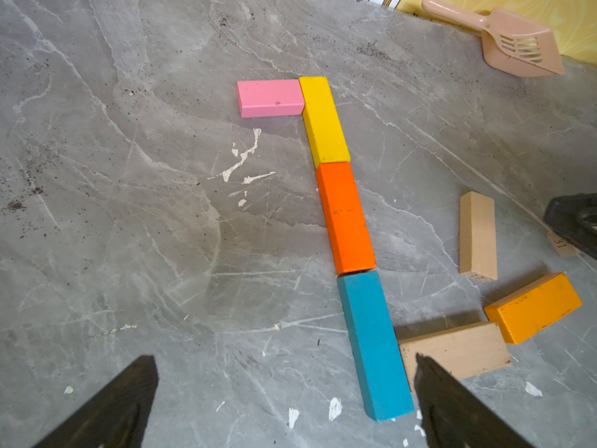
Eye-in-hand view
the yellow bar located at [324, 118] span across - 1.3 inches
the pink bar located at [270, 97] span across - 1.3 inches
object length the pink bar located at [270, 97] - 2.4 inches
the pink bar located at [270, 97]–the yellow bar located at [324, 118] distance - 2.1 inches
